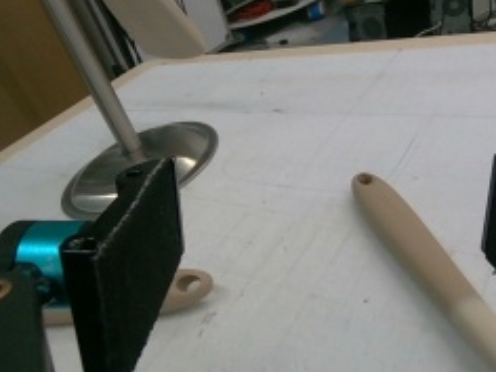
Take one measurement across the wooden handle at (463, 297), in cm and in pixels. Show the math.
Physical span ≈ 1.6 cm
Edges: (446, 313), (474, 289)
Span in pixels = √((474 - 446)² + (313 - 289)²) = 37 px
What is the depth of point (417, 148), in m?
0.31
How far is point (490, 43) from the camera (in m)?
0.41
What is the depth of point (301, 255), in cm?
26.0
